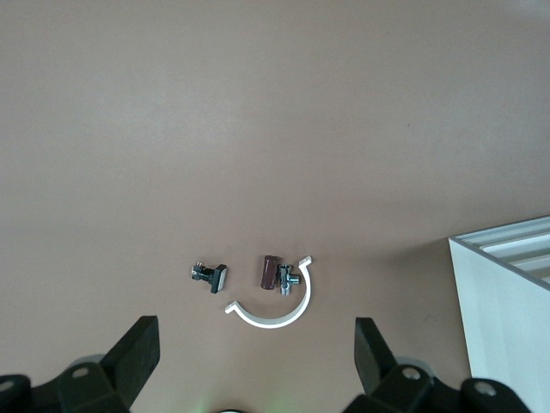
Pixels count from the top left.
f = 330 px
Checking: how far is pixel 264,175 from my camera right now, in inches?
It's 25.0 inches away.
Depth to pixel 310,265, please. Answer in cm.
Looks like 66.2 centimetres.
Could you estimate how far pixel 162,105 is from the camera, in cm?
Approximately 61.7 centimetres.
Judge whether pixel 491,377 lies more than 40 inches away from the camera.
No.
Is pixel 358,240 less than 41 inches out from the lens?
Yes.
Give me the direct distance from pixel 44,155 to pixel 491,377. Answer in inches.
Best guess: 36.8 inches.
